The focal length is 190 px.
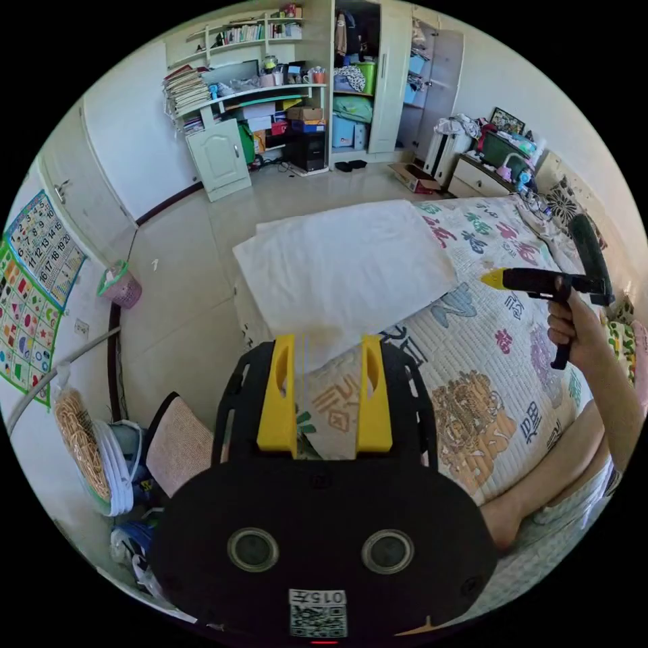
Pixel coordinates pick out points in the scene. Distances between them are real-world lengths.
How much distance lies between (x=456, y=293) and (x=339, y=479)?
0.374 metres

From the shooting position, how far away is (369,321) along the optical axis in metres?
0.225

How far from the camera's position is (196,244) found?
105.2 centimetres

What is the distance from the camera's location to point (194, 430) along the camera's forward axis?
39.9 centimetres

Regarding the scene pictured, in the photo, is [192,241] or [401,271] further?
[192,241]

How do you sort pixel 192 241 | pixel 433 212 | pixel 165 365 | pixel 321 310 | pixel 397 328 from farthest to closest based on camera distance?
1. pixel 192 241
2. pixel 165 365
3. pixel 433 212
4. pixel 397 328
5. pixel 321 310

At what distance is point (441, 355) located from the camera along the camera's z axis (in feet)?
0.834

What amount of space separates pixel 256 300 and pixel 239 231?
3.815 ft

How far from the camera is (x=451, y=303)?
0.296 meters

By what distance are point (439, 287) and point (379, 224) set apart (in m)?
0.126

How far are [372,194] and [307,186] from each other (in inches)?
21.42

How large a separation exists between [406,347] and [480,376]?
0.459 feet

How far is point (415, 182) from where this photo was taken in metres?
1.224

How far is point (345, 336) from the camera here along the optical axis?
0.221m

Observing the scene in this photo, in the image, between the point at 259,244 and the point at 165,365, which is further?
the point at 165,365

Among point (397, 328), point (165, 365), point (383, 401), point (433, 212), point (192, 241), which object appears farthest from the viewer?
point (192, 241)

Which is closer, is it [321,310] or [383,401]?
[383,401]

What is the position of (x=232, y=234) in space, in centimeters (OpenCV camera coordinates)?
(-61.7, -63.1, 107.1)

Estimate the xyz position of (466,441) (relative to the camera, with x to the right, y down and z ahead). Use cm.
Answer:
(20.5, 16.1, 20.1)

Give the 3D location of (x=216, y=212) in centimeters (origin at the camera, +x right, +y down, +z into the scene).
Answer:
(-88.6, -95.2, 120.4)

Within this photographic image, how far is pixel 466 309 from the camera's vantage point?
0.289 metres

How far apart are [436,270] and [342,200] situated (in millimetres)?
1320

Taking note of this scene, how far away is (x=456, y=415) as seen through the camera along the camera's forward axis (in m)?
0.218
